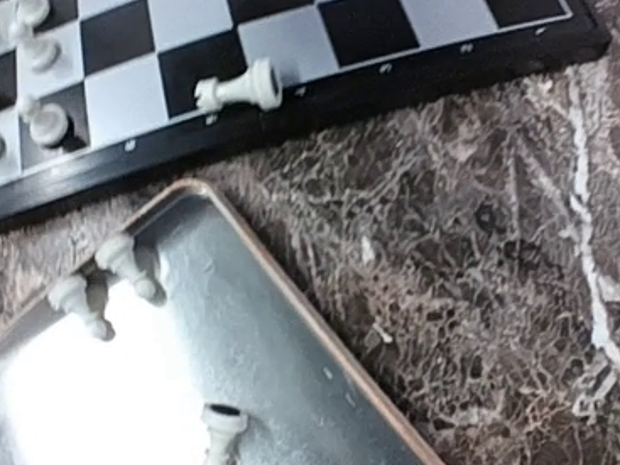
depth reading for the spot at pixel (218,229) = 20.8 centimeters
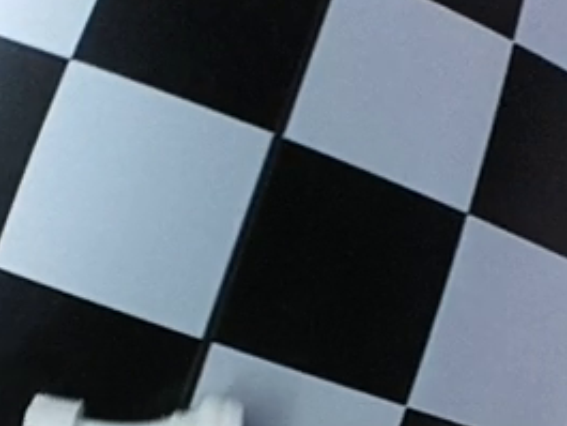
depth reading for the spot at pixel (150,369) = 10.0 centimeters
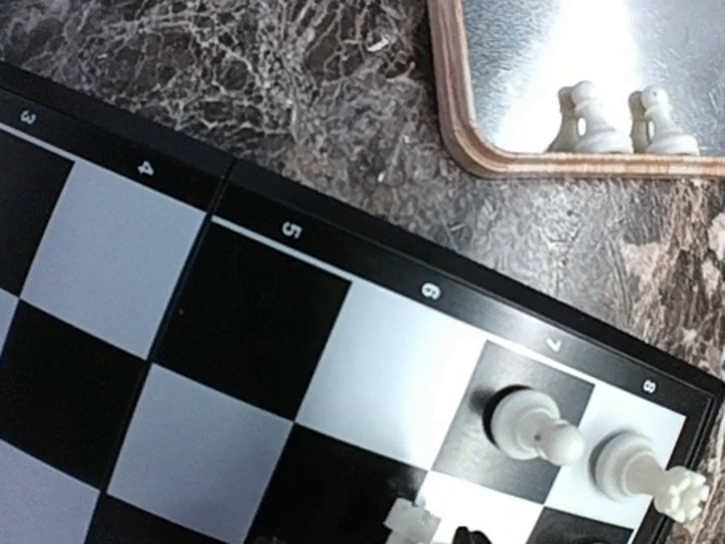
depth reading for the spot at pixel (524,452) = 11.1 centimeters
